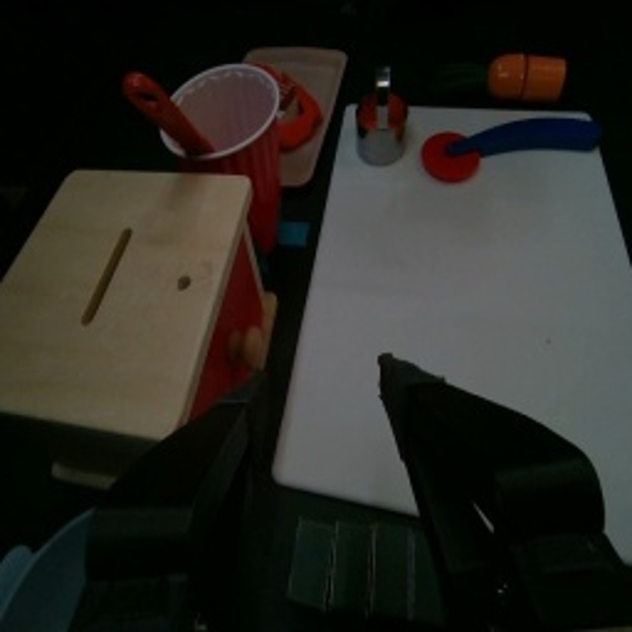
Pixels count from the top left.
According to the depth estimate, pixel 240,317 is 11.0 inches from the camera.
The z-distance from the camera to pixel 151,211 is 10.2 inches.
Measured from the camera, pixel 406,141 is 16.7 inches away.
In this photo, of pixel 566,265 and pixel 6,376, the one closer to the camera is pixel 6,376.
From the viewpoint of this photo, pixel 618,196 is 14.2 inches away.
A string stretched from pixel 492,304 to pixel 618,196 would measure 6.5 inches.
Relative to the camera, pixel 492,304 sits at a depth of 12.6 inches.
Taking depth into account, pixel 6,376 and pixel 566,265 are 16.0 inches apart.
